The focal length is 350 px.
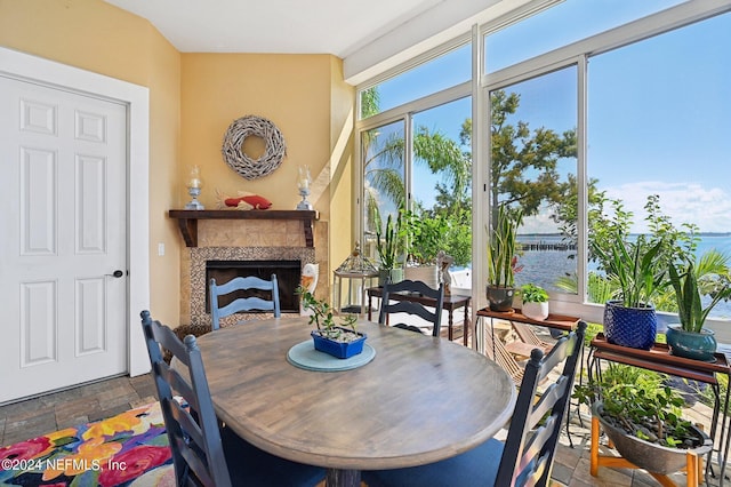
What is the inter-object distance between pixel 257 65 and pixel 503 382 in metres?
3.86

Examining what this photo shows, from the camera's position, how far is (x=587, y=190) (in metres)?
2.34

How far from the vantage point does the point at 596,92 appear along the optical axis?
2.31 meters

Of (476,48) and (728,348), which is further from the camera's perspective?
(476,48)

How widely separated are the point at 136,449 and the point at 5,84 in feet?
8.64

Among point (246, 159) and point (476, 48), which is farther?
point (246, 159)

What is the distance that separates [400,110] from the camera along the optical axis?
3553mm

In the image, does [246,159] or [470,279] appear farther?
[246,159]

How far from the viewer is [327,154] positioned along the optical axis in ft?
12.5

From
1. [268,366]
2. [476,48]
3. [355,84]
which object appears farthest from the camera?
[355,84]

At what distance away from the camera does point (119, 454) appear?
195 cm

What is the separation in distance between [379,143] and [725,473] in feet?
11.4

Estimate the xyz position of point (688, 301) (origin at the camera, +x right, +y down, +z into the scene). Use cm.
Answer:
(157, 28, 172)

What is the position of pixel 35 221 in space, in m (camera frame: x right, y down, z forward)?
(-2.47, -0.17, 2.64)

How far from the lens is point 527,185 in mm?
2627

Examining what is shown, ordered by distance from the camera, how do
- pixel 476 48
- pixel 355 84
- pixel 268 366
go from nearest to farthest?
pixel 268 366
pixel 476 48
pixel 355 84

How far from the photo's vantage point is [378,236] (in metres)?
3.45

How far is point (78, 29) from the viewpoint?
8.98 ft

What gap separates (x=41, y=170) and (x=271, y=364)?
8.76 ft

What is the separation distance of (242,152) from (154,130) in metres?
0.81

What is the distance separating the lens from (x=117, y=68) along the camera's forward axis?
2953 millimetres

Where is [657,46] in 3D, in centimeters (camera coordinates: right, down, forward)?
(171, -115, 206)

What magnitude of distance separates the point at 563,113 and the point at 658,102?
0.52 metres
